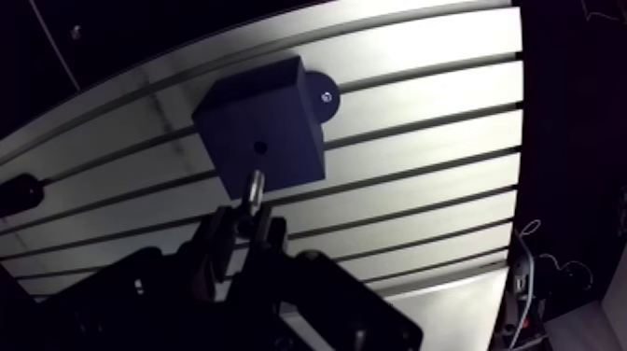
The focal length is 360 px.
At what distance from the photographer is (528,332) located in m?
1.634

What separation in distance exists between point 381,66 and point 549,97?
1.431m

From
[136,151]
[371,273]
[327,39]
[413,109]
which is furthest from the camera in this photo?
[371,273]

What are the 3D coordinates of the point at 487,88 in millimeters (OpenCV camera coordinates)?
(160, -87, 285)

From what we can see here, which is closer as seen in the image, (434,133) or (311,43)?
(311,43)

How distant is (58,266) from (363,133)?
0.480m

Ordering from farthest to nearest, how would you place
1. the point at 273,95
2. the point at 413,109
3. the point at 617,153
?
the point at 617,153, the point at 413,109, the point at 273,95

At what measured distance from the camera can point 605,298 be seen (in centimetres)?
205.8

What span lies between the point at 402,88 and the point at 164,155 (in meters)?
0.229

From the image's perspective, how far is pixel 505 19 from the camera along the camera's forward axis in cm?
24.5

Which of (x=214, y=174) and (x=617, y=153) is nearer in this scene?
(x=214, y=174)

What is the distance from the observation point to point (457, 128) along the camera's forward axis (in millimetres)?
309

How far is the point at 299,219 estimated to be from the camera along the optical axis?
0.374 m

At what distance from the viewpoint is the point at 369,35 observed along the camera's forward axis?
0.857 feet

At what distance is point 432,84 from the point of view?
285mm

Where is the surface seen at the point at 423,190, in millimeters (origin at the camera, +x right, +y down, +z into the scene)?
(115, 6, 352)

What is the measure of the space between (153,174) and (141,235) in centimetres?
9.8

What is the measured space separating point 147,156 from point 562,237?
2242mm

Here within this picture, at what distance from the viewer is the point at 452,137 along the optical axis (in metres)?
0.315

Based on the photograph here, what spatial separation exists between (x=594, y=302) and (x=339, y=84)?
10.586ft

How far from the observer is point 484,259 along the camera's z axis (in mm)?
417

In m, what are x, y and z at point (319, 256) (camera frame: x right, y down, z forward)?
(0.004, 0.026, 0.128)

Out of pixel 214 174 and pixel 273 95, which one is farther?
pixel 214 174
